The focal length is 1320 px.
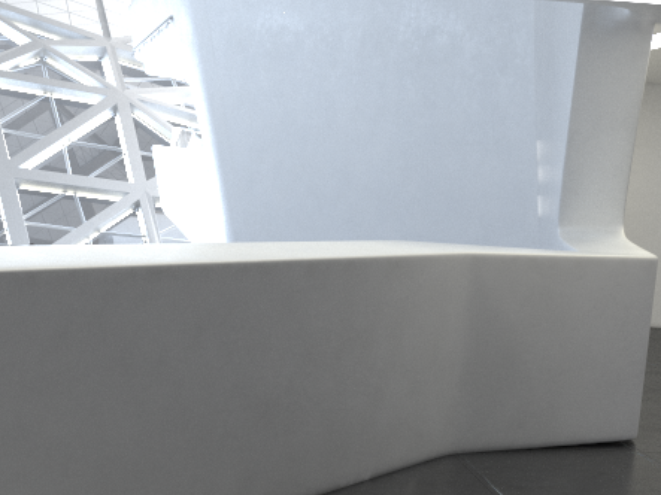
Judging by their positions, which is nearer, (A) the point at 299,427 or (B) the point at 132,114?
(A) the point at 299,427

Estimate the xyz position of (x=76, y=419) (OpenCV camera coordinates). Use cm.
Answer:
(-133, 91, 716)

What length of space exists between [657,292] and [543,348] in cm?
1028

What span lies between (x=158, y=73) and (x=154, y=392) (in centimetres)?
3225

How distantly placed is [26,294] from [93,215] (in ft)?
142

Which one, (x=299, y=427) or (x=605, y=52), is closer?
(x=299, y=427)

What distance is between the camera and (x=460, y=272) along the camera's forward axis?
417 inches

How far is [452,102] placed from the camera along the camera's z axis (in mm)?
17551

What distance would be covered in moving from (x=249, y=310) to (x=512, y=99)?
9065 millimetres

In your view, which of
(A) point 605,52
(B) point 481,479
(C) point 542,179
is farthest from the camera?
(C) point 542,179

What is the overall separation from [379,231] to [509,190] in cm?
269

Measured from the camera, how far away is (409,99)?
18.3 metres

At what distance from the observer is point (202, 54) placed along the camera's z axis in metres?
23.0

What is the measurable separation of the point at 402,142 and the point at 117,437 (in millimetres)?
11446

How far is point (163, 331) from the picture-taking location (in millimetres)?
7650

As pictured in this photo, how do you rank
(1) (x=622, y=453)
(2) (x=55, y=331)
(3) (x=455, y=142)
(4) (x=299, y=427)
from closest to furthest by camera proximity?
(2) (x=55, y=331)
(4) (x=299, y=427)
(1) (x=622, y=453)
(3) (x=455, y=142)

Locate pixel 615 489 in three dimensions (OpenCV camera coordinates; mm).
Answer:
(2215, 1886, 10187)

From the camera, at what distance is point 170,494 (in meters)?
7.91

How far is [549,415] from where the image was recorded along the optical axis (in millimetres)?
11392

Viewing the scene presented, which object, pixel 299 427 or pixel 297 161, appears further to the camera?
pixel 297 161

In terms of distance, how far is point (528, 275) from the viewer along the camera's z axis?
1107 centimetres

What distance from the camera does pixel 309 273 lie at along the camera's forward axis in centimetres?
881

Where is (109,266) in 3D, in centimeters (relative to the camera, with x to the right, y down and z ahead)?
(-118, 10, 723)
